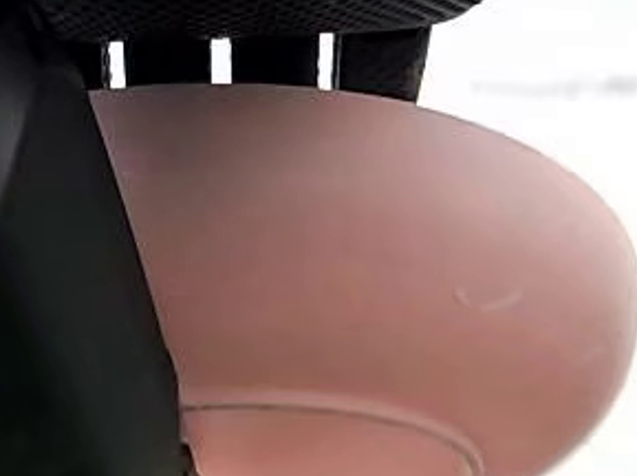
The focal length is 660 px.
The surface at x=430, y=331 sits 0.094 meters from the camera.
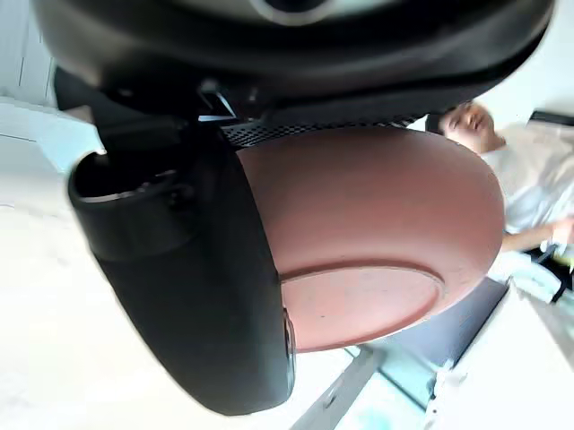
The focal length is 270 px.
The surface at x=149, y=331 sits 0.060 meters from the camera.
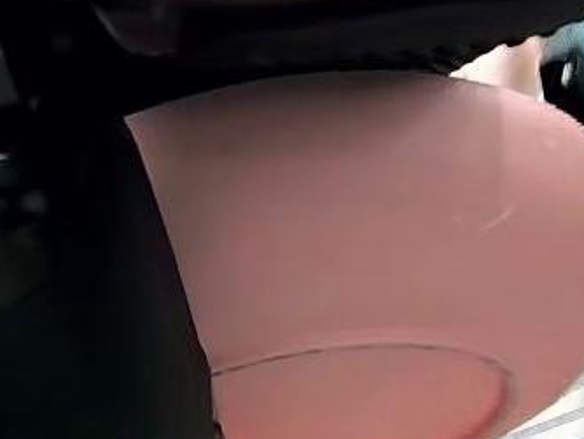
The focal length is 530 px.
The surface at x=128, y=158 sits 0.060 meters from the camera.
